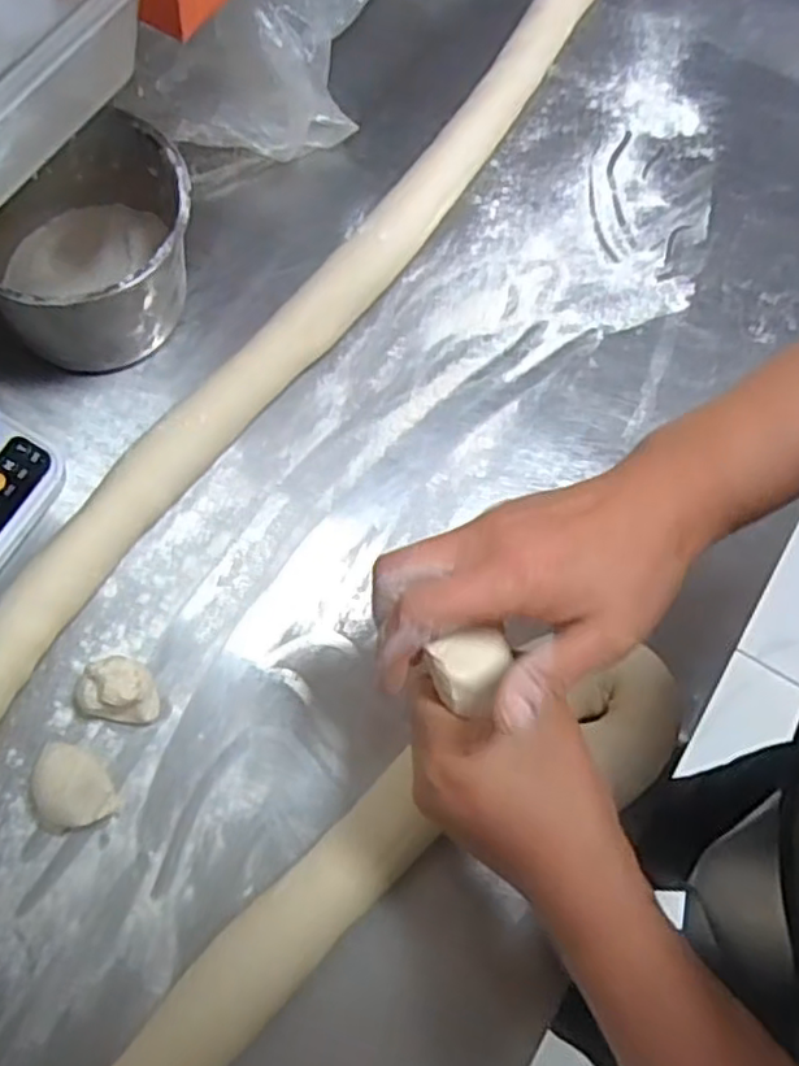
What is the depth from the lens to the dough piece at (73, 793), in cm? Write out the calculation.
Opposite edges: (61, 741), (61, 834)
Real size parallel to the image plane ≈ 5.6 cm
Size in pixels = 834 - 741 = 93 px
Focal length ≈ 790 px
Depth = focal length * real size / size in pixels = 790 * 5.6 / 93 = 47.6 cm
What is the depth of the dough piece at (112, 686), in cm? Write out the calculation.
Opposite edges: (73, 698), (161, 698)
Real size parallel to the image plane ≈ 5.4 cm
Size in pixels = 161 - 73 = 88 px
Depth = focal length * real size / size in pixels = 790 * 5.4 / 88 = 48.5 cm
